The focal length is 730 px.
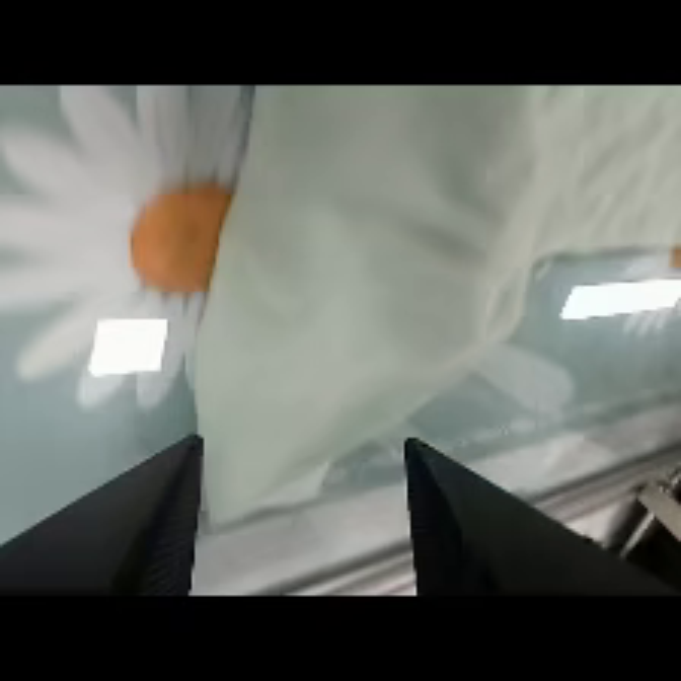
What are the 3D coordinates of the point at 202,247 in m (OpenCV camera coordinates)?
(-0.034, -0.031, 0.216)

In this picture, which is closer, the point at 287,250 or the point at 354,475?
the point at 287,250

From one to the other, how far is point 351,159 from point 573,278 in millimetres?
164

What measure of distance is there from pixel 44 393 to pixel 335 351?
0.336 ft

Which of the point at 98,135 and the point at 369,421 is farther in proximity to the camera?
the point at 369,421

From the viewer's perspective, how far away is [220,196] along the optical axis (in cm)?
21.1

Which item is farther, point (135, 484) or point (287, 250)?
point (287, 250)

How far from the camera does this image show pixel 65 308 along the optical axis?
200mm

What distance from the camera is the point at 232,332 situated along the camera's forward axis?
239 millimetres

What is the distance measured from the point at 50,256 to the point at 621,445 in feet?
1.392

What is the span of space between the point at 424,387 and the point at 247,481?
0.290 ft

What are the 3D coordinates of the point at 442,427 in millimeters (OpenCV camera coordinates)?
(59, 36, 348)

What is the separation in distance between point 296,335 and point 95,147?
0.312ft

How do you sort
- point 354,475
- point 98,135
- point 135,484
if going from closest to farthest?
point 135,484, point 98,135, point 354,475

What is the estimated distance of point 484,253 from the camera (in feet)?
0.958

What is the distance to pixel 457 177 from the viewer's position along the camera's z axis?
265 mm

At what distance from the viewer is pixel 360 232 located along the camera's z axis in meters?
0.250

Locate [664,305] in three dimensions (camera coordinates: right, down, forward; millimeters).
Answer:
(202, -27, 426)

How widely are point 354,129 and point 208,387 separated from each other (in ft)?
0.315

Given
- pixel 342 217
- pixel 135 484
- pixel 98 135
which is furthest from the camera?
pixel 342 217

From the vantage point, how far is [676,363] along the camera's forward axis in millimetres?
480

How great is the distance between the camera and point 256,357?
0.814ft

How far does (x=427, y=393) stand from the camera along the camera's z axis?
0.324 m
